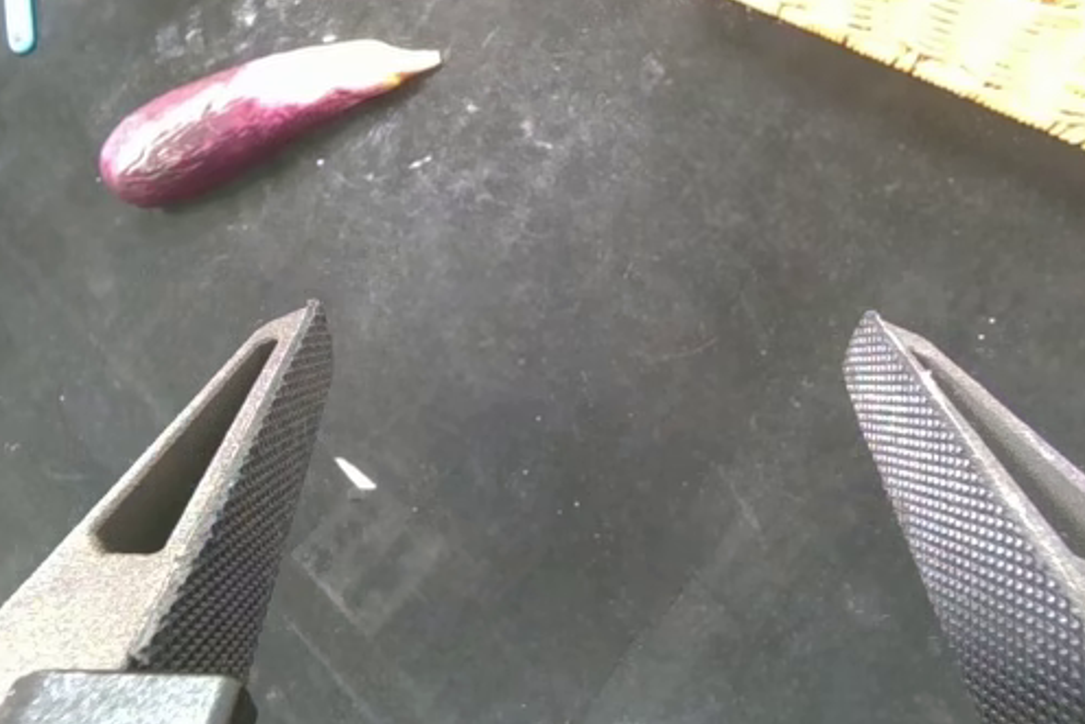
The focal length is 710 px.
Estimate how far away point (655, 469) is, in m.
0.272
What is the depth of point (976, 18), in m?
0.250
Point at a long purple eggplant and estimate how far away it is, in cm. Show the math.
Pixel: (178, 149)
Edge pixels: (105, 183), (383, 44)
Apparent size = sqrt((383 - 105)^2 + (183 - 44)^2) = 311 px
Real size ≈ 15.1 cm
Distance from the camera = focal length * real size / apparent size = 710 * 15.1 / 311 = 34.5 cm
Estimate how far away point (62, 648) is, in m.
0.075
